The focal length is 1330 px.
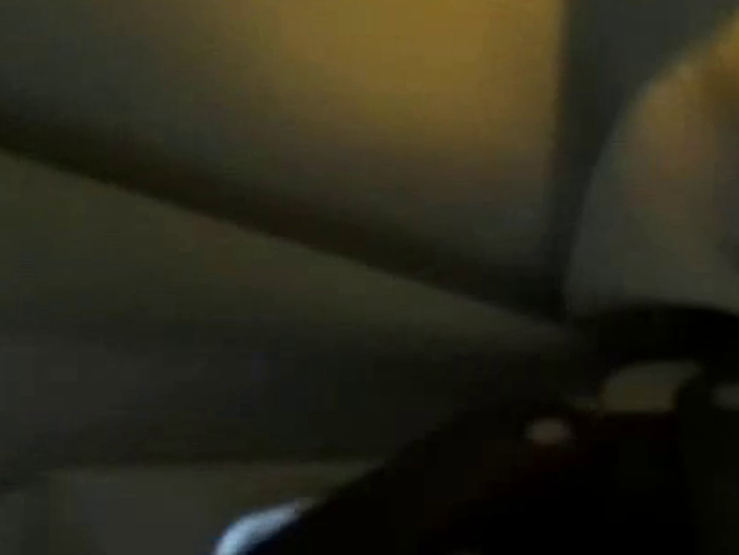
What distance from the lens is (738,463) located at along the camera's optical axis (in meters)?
0.112

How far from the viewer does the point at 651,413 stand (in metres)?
0.133

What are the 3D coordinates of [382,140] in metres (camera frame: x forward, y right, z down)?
(0.161, 0.002, -0.017)

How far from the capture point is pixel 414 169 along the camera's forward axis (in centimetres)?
16.2

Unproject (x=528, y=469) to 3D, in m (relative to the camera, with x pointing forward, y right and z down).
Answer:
(0.114, 0.014, 0.016)

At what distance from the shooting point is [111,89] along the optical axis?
0.513 ft

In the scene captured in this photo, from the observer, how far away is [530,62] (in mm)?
161

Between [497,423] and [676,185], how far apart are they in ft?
0.140

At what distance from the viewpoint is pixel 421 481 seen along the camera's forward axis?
0.113m

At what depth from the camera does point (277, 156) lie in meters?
0.161

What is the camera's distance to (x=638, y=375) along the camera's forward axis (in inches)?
5.75
